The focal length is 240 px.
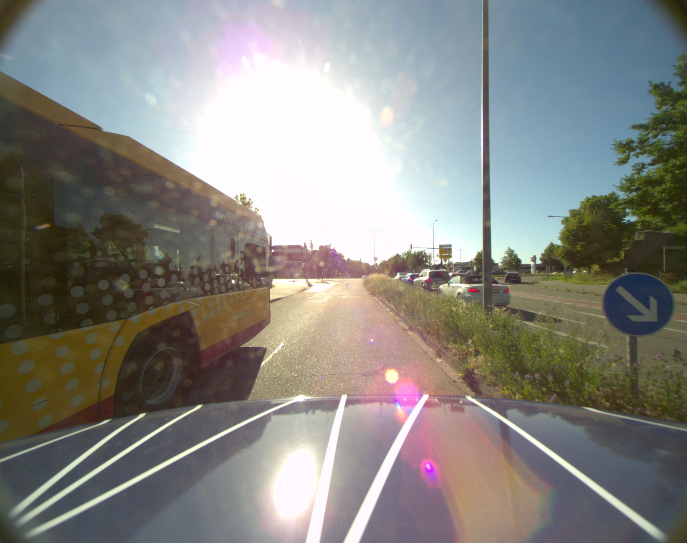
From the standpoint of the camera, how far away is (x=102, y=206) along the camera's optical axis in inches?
84.1

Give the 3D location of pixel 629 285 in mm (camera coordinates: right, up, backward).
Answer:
(24832, -973, -21014)

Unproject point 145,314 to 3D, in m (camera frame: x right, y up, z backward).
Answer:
(-2.18, -0.43, -2.64)

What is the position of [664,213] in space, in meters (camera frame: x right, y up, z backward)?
(16.45, 3.14, -12.41)

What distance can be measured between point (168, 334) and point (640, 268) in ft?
119

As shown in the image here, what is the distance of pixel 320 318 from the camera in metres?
8.92

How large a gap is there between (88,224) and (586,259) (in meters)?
37.0

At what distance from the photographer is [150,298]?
2662 mm

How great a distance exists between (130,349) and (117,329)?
237mm

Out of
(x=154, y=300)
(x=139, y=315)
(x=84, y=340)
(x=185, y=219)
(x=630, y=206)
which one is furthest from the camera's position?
(x=630, y=206)

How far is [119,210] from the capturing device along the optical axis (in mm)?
2275

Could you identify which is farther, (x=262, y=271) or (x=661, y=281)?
(x=661, y=281)

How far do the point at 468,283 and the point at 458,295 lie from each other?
642 mm

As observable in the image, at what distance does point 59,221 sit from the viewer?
11.0ft

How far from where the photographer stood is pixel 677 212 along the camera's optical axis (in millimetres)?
11789

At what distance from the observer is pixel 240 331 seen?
176 inches

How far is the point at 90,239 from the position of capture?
3858 millimetres

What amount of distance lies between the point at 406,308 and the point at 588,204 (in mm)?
47064

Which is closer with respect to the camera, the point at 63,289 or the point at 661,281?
the point at 63,289

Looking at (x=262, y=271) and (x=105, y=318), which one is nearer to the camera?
(x=105, y=318)

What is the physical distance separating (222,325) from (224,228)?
164 centimetres

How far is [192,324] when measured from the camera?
3.19 m

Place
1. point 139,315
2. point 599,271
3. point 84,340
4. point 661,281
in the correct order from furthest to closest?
1. point 599,271
2. point 661,281
3. point 139,315
4. point 84,340
